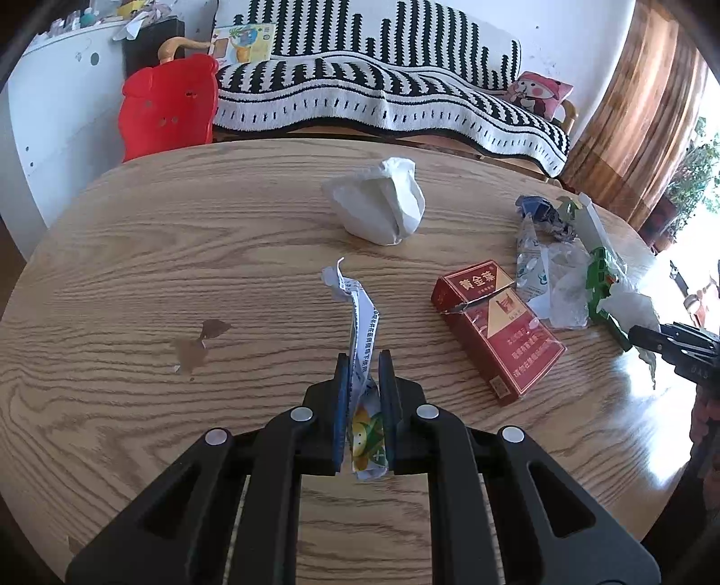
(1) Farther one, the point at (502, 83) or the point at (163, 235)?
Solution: point at (502, 83)
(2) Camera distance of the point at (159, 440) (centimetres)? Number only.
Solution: 10.3
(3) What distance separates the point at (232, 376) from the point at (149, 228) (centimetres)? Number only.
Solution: 16.4
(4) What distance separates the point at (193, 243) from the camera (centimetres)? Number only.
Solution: 18.5
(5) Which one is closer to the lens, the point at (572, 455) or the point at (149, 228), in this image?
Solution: point at (572, 455)
